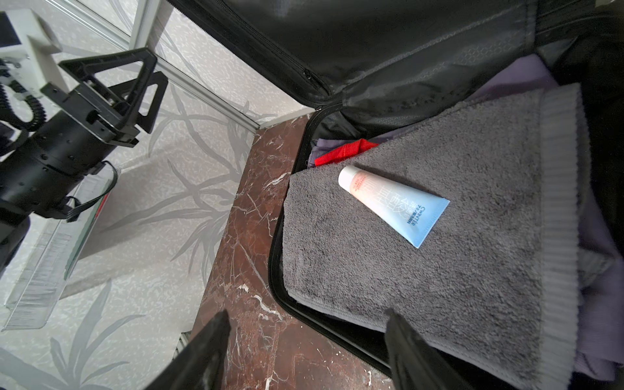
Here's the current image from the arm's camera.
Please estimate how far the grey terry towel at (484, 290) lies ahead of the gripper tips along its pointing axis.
Around 2.6 in to go.
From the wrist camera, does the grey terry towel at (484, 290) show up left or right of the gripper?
Pretty sure it's right.
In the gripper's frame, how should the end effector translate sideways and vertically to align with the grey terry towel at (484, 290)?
You'd move 5.9 in to the right and 2.3 in down.
